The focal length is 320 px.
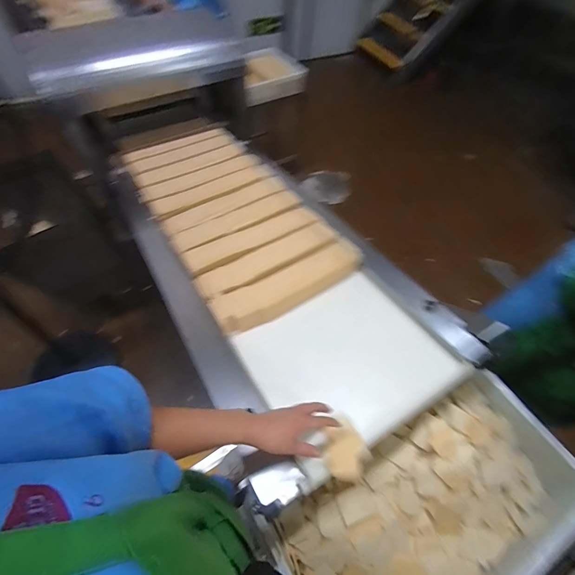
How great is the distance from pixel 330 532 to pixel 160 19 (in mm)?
1639

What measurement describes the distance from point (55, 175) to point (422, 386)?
5.676ft

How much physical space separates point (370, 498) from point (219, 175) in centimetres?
102.5

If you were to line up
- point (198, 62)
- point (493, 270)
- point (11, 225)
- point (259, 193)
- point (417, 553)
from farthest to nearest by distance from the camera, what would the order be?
point (493, 270) > point (11, 225) > point (198, 62) > point (259, 193) > point (417, 553)

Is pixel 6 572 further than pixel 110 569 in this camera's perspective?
No

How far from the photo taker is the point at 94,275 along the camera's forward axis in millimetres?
1607

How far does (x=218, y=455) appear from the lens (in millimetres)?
1338

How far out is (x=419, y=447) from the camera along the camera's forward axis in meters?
0.727

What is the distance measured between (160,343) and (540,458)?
171.2cm

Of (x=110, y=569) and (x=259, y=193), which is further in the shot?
(x=259, y=193)

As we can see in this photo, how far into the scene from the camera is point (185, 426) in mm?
407

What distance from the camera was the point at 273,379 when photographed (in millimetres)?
688

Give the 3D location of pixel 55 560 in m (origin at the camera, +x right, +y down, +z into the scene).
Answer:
(-0.131, 0.154, 0.180)

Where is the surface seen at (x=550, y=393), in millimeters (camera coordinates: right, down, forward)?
(654, 264, 792)

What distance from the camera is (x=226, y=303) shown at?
2.404 feet

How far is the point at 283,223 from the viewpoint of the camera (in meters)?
0.914

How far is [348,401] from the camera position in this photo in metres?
0.671

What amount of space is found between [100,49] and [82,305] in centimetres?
122.2

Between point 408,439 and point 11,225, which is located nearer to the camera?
point 408,439

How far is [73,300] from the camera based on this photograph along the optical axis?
1.691 meters

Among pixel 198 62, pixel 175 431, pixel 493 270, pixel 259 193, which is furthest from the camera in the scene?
pixel 493 270

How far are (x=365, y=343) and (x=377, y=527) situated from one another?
1.236 feet

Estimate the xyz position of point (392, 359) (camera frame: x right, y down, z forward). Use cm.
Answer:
(23.2, 16.0, 70.5)
